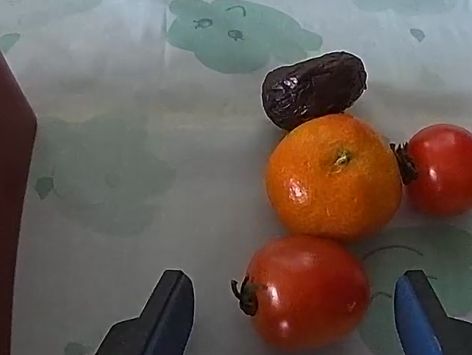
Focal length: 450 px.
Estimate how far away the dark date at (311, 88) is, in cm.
15.0
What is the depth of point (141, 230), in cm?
14.0
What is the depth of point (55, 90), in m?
0.16
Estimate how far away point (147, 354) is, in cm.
8.0
